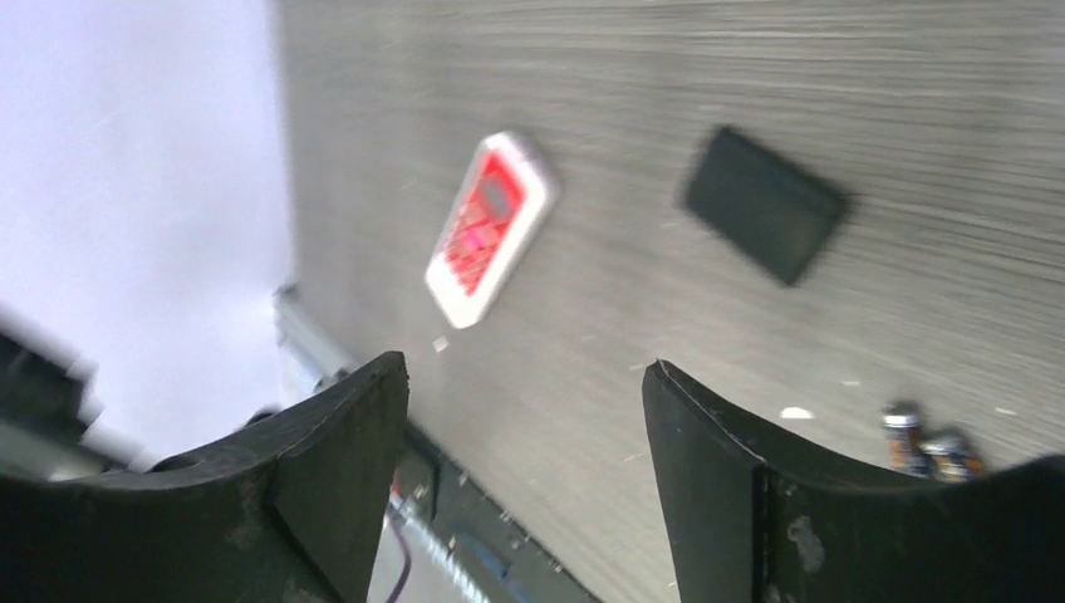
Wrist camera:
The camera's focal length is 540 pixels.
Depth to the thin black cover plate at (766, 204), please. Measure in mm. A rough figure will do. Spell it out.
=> two hundred four millimetres
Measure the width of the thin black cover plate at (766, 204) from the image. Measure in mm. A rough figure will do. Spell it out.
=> thirty-six millimetres
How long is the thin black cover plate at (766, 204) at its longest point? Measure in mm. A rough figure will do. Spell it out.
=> fifty-nine millimetres
